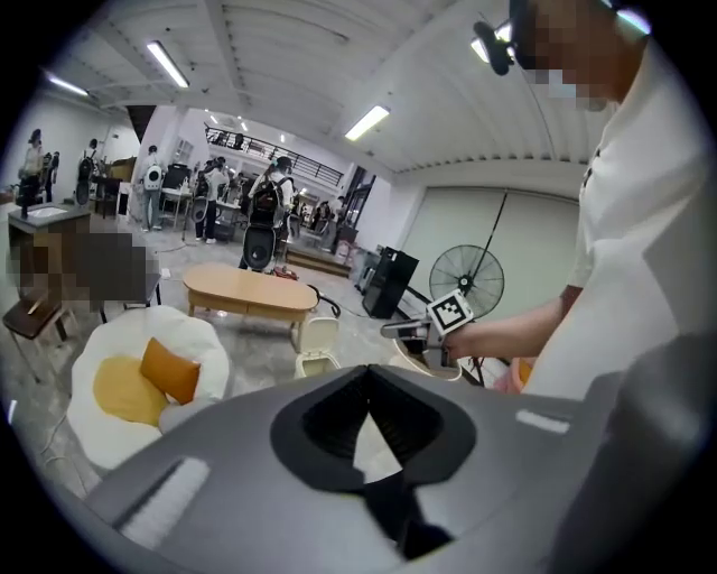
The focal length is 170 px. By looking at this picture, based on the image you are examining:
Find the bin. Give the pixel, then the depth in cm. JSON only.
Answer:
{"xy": [316, 343], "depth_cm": 83.6}

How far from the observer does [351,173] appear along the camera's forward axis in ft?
22.659

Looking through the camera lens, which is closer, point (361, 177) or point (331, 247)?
point (331, 247)

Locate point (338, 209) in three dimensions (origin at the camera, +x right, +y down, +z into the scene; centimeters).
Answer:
(-59.9, -207.0, 427.3)

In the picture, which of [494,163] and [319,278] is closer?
[494,163]

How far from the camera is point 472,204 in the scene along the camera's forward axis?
7.537ft

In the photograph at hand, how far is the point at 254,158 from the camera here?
5.668 meters

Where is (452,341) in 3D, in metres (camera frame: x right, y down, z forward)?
(0.178, 0.109, 0.301)

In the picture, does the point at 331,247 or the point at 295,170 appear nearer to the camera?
the point at 331,247

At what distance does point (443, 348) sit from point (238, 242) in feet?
13.640

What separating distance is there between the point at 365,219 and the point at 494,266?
166.22 inches

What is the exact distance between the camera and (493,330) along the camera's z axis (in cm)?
27.3

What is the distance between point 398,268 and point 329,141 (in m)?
3.215

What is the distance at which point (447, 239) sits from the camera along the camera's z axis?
2.655 metres

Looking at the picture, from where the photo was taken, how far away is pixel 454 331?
11.86 inches

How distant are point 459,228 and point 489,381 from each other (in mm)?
2267

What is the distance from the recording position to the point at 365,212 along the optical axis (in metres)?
5.110

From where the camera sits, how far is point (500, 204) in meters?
1.896
